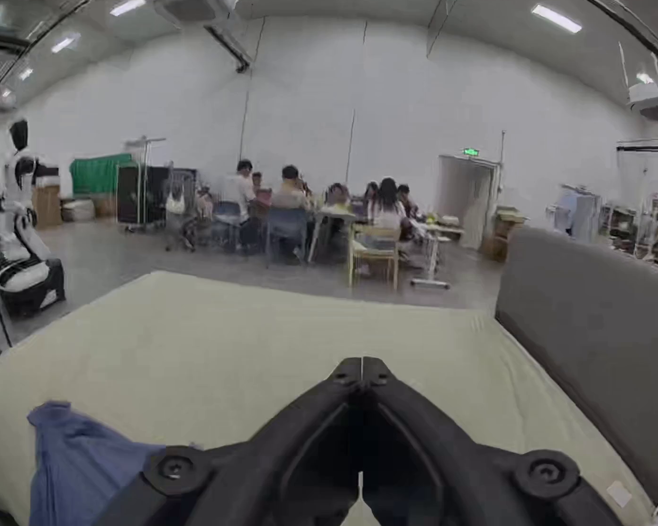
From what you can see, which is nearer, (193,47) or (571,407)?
(571,407)

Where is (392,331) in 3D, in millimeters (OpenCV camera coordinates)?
(264, 293, 1095)

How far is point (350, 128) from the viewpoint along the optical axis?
5.477 m

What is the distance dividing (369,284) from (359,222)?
76.3 centimetres

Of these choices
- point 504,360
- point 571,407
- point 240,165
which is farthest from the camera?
point 240,165

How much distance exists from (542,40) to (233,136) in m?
7.834

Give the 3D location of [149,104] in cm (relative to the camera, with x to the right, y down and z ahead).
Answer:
(-528.2, -429.3, 570.6)

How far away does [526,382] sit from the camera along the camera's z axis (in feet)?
2.323

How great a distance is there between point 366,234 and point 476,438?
2.533 m

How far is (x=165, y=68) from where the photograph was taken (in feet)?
17.694

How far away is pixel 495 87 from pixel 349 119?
3.773m

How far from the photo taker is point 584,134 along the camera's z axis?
14.997 feet

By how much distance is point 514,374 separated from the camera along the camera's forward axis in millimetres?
759

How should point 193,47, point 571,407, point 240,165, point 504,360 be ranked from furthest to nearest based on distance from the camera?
1. point 193,47
2. point 240,165
3. point 504,360
4. point 571,407

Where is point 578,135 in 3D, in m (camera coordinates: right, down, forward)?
(6.808, -3.470, 4.629)

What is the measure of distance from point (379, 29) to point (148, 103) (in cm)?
652.7

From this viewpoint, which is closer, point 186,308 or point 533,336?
point 533,336

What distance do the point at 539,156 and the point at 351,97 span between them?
4970 millimetres

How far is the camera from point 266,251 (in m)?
3.485

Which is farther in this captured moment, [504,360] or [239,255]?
[239,255]

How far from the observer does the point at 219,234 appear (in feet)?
14.579

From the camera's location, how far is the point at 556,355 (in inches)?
28.15

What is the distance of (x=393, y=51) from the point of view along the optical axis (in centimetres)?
485.4
